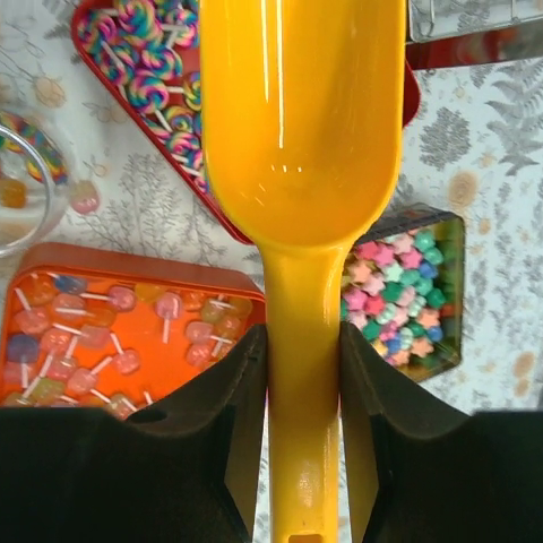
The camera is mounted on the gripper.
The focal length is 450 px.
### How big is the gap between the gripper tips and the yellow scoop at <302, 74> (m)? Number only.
0.081

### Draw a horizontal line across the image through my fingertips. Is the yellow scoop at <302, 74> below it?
no

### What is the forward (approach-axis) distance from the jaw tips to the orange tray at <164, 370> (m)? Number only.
0.106

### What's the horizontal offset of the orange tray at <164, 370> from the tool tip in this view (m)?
left: 0.127

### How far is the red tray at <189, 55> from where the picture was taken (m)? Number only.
0.313

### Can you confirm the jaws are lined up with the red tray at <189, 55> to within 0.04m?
no

